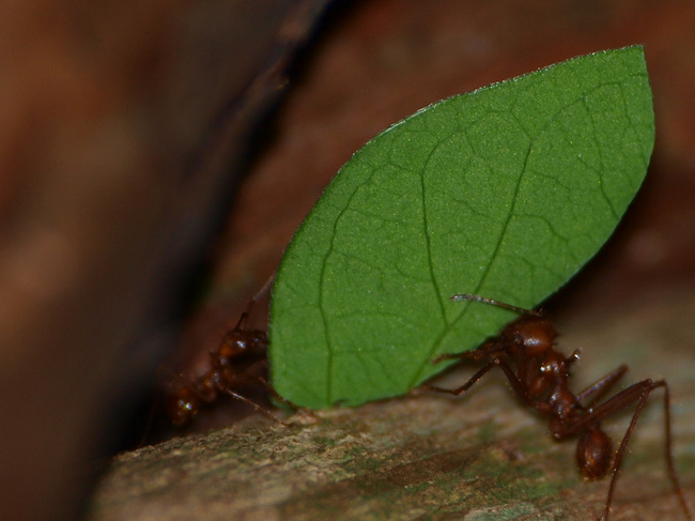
The depth of pixel (508, 257) is 75 millimetres.
Relative to the camera, pixel (524, 188) sits at a depth of 73 millimetres.
The Euclidean distance from pixel (524, 188) to the cut leaf fragment at (458, 226) measures 3 millimetres.
From where the picture was taken, the cut leaf fragment is about 73 millimetres away.
Pixel (565, 229) lies at roughly 75 millimetres from the camera.
The distance from the camera to pixel (164, 19) is 58 millimetres.
